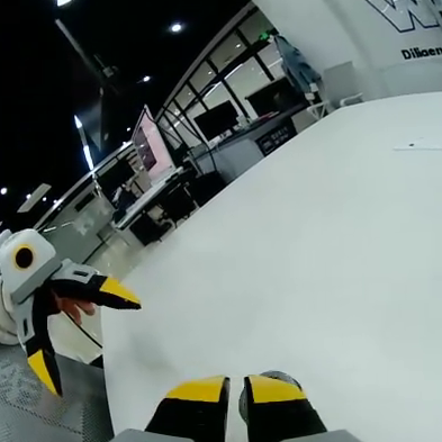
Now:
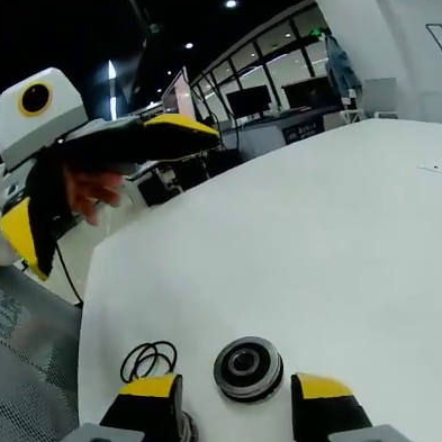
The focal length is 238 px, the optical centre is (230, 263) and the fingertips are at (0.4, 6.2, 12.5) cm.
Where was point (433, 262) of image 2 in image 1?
[426, 247]
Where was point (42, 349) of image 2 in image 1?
[71, 409]
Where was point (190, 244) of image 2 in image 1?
[192, 283]
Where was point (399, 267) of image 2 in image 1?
[394, 261]
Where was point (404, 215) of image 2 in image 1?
[389, 205]
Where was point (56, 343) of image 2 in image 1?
[84, 402]
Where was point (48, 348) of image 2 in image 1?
[78, 406]
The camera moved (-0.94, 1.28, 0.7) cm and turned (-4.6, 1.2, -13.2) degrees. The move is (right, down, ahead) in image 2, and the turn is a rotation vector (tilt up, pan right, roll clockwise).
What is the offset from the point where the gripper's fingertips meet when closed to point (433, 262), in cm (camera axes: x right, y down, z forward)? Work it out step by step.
Same point in image 1: (426, 247)
Lens distortion: too large to triangulate
Depth by eye ≈ 14.8 cm
Right of the camera ≈ 17.3 cm
Down from the camera ≈ -0.1 cm
From the fingertips = (right, down, depth) - fingertips = (17.3, -0.1, 14.8) - (0.4, 6.2, 12.5) = (16.9, -6.3, 2.3) cm
Between the fingers? no
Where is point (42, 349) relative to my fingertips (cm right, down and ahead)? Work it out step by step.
Same point in image 1: (71, 409)
Lens distortion: too large to triangulate
Depth by eye ≈ 21.7 cm
Right of the camera ≈ -23.9 cm
Down from the camera ≈ 10.9 cm
From the fingertips = (right, down, depth) - fingertips = (-23.9, 10.9, 21.7) - (0.4, 6.2, 12.5) = (-24.3, 4.7, 9.2) cm
Between the fingers? no
